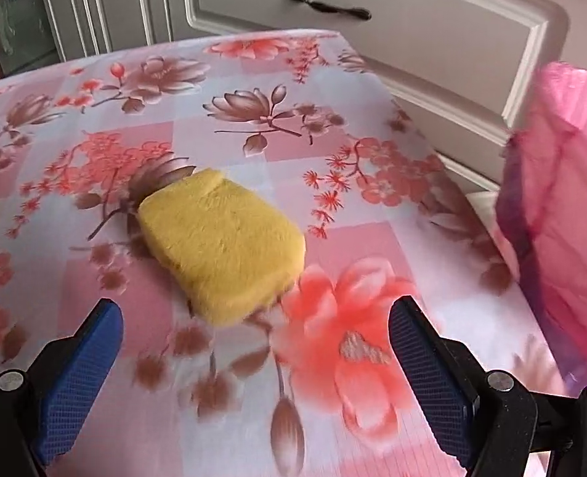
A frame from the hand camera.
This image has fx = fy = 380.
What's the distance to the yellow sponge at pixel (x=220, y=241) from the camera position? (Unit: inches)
6 inches.
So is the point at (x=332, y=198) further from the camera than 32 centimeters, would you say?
No.
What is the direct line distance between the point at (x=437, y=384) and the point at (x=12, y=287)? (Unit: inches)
8 inches.
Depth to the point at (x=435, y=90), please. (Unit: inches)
18 inches.
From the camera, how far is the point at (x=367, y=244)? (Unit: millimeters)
189 millimeters.
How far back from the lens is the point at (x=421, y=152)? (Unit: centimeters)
24 centimeters.
